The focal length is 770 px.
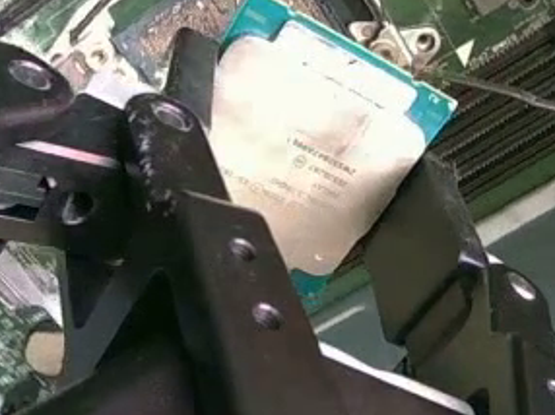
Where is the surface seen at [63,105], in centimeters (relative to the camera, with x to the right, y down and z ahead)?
(-3.0, -1.4, 10.5)

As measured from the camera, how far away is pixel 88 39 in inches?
8.76

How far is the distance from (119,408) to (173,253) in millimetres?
21

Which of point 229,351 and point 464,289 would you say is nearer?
point 229,351

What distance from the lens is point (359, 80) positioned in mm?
144

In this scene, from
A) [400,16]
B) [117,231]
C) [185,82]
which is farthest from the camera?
[400,16]

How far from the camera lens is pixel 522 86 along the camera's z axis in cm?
23.8

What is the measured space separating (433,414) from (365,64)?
0.234 feet

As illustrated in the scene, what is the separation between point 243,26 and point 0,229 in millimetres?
59

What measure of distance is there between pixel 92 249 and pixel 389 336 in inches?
2.22

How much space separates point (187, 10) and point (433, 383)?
14.3 centimetres

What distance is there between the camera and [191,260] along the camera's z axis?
8.4 cm

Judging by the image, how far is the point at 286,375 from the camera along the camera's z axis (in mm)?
75

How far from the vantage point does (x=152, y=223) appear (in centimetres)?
9.5

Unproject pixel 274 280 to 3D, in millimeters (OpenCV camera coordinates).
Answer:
(0, 8, 88)

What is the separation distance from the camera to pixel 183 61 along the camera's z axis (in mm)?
139

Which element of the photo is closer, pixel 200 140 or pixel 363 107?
pixel 200 140

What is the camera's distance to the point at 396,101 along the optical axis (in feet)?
0.480

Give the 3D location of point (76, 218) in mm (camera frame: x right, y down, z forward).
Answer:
(-29, 2, 110)

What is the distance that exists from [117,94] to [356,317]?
15.8cm

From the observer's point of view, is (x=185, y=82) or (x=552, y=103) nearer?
(x=185, y=82)

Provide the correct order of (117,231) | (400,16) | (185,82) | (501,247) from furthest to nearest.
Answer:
(501,247)
(400,16)
(185,82)
(117,231)

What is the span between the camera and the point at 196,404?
75mm
